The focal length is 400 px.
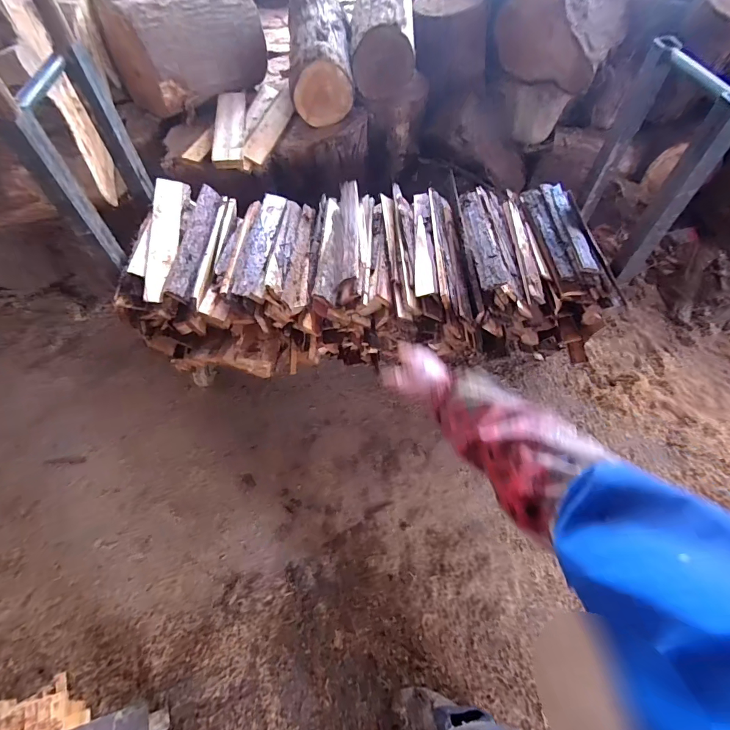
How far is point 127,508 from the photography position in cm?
131.8

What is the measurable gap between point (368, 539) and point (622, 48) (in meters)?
2.28

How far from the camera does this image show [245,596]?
1181mm

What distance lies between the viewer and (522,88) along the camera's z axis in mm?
1894

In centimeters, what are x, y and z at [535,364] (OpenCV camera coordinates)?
(68.7, -0.4, 159.2)

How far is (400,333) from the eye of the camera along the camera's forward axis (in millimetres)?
1247

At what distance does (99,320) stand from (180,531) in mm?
993

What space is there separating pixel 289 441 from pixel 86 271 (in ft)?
3.74

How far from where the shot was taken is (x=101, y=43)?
1.62 metres

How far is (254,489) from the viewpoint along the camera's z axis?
1340 millimetres

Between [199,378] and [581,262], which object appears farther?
[199,378]

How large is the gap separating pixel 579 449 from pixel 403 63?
1.75 metres

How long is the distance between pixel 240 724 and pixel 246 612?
0.808 feet

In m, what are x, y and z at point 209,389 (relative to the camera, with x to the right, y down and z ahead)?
(-0.595, 0.092, 1.509)

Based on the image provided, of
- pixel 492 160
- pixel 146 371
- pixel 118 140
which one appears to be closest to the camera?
pixel 118 140

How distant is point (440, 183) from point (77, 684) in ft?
7.21

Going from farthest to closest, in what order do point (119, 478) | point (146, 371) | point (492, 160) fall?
1. point (492, 160)
2. point (146, 371)
3. point (119, 478)

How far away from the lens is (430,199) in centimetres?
133.5

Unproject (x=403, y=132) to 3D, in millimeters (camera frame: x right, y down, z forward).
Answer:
(180, -1079, 1833)

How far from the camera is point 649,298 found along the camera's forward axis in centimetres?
178.0

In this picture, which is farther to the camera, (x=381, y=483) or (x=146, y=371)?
(x=146, y=371)

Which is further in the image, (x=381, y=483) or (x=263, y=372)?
(x=381, y=483)

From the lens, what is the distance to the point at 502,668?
3.589ft
